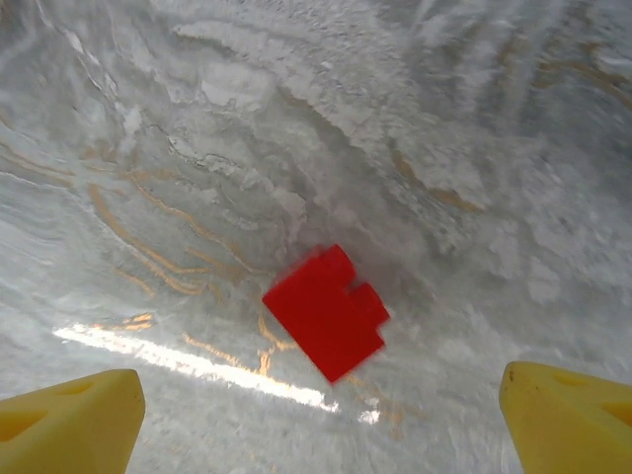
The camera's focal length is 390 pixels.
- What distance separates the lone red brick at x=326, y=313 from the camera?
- The distance between the lens and the lone red brick at x=326, y=313 is 106 millimeters.
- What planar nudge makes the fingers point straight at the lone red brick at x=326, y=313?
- Depth aside, aligning with the lone red brick at x=326, y=313 needs a move of 1 millimeter right and 7 millimeters up.
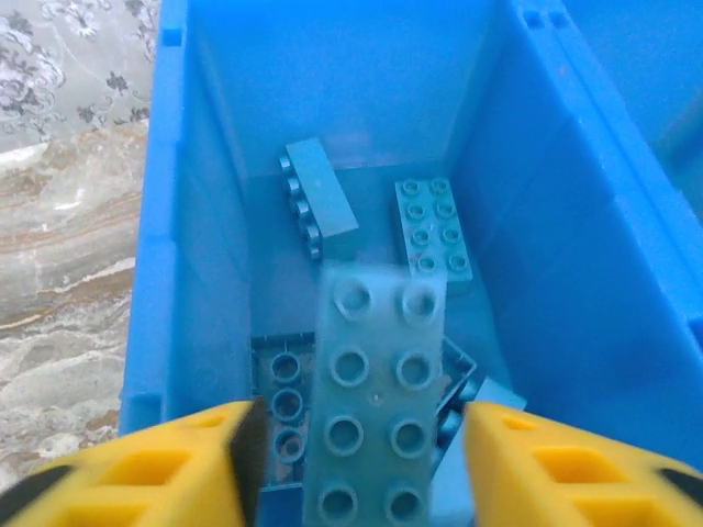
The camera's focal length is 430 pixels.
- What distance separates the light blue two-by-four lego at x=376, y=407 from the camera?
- The distance between the lens and the light blue two-by-four lego at x=376, y=407 is 97 millimeters.
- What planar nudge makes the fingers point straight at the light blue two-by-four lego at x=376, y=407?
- Depth aside, aligning with the light blue two-by-four lego at x=376, y=407 needs a move of 3 millimeters right and 1 millimeter up.
